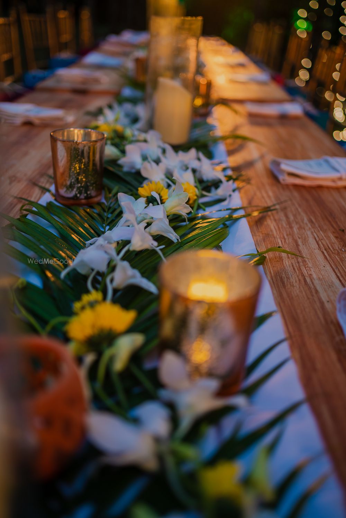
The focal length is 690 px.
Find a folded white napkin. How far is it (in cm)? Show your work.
Pixel: (275, 109)
Edges: (246, 107), (303, 110)
Apparent size = sqrt((303 - 246)**2 + (110 - 107)**2) = 57 px
Physical size ~ 14.4 cm
Distance = focal length * physical size / apparent size = 690 * 14.4 / 57 = 174.3 cm
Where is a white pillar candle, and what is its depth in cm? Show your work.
Pixel: (172, 111)
Edges: (169, 78), (176, 144)
Apparent size = sqrt((176 - 169)**2 + (144 - 78)**2) = 66 px
Physical size ~ 12.7 cm
Distance = focal length * physical size / apparent size = 690 * 12.7 / 66 = 132.8 cm
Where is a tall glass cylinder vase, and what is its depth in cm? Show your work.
Pixel: (172, 75)
Edges: (169, 143), (175, 17)
Apparent size = sqrt((175 - 169)**2 + (143 - 17)**2) = 126 px
Physical size ~ 24.4 cm
Distance = focal length * physical size / apparent size = 690 * 24.4 / 126 = 133.6 cm
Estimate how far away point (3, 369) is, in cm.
66.9
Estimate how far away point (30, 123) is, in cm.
144.8
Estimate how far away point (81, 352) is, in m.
0.761
